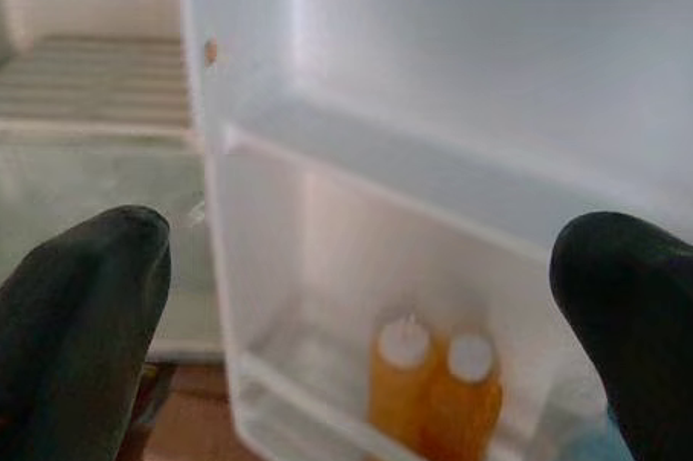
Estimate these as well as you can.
- Kindly provide the distance between the fridge at pixel 460,43 and the matt white cap at pixel 470,351. Tell me briefly.
- About 220 mm.
- What's the depth of the fridge at pixel 460,43 in this frame? Tell me briefly.
- 351 mm.
- Camera-to-matt white cap at pixel 470,351 range? Tell me briefly.
- 446 mm from the camera.
- For a two-finger grasp, how wide is the matt white cap at pixel 470,351? Tell me briefly.
- I'd say 31 mm.
